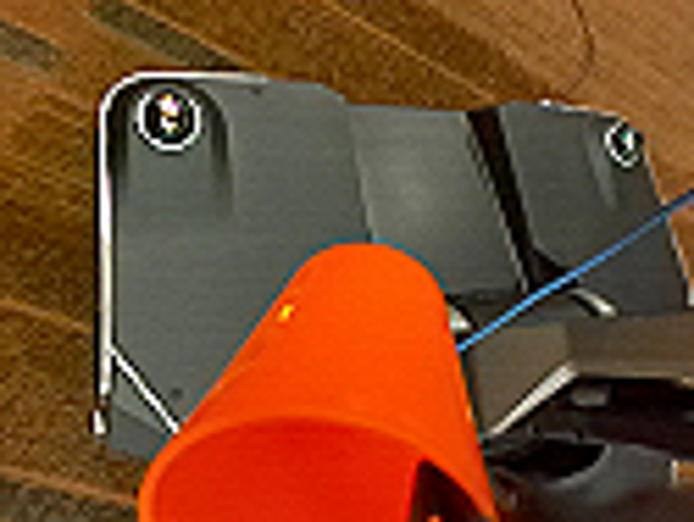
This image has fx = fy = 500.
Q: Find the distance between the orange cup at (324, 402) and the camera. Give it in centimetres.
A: 9.2 cm
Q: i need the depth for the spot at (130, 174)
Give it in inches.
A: 16.9 in
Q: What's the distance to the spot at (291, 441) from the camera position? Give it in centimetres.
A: 14.5 cm
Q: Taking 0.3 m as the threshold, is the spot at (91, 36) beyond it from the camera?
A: yes
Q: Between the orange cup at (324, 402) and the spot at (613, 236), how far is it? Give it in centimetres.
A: 59.1 cm
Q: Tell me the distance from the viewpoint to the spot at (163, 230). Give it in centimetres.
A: 42.5 cm
